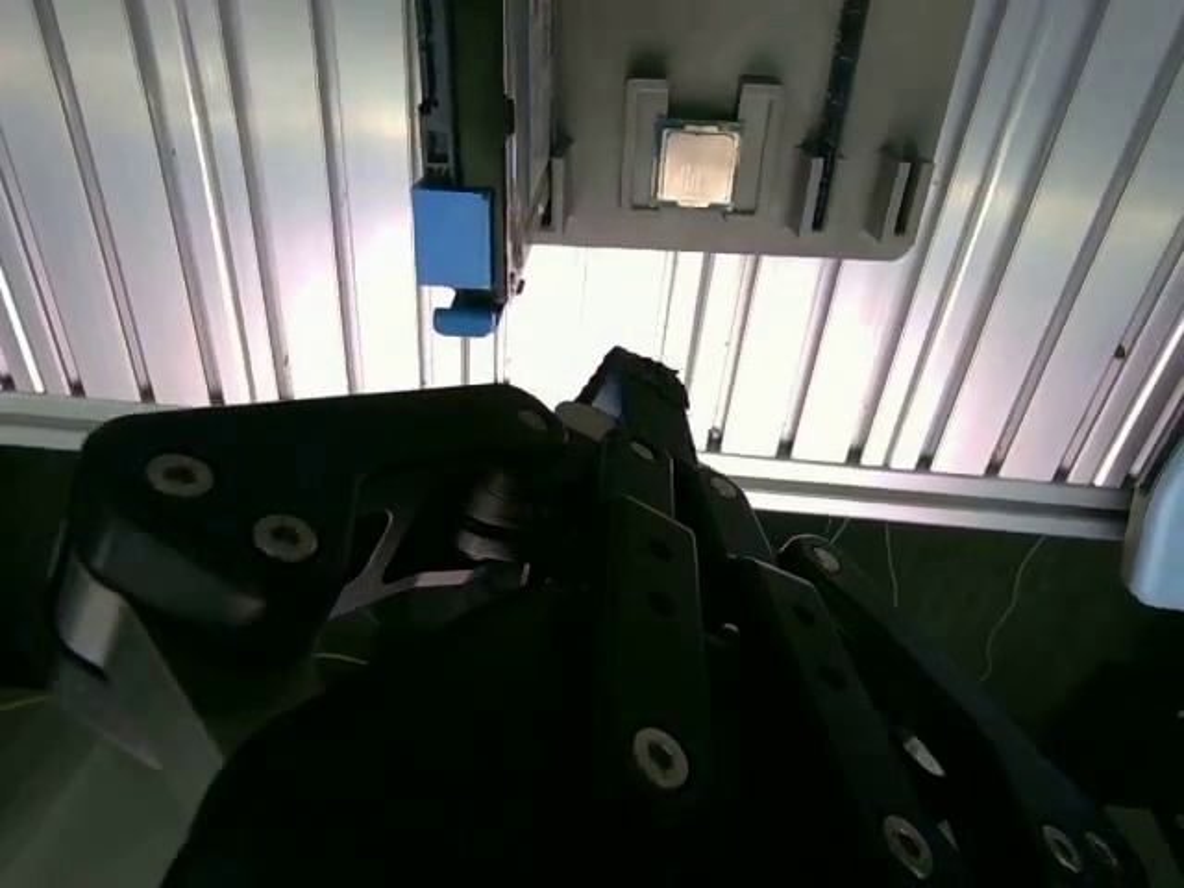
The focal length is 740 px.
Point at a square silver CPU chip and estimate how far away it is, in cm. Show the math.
Pixel: (696, 152)
Edges: (692, 205), (701, 124)
Span in pixels = √((701 - 692)² + (205 - 124)²) = 81 px
Actual span ≈ 3.3 cm
Distance = focal length · actual span / span in pixels = 740 · 3.3 / 81 = 30.1 cm
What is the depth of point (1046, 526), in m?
0.43
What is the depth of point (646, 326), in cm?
38.0
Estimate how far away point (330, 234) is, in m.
0.36
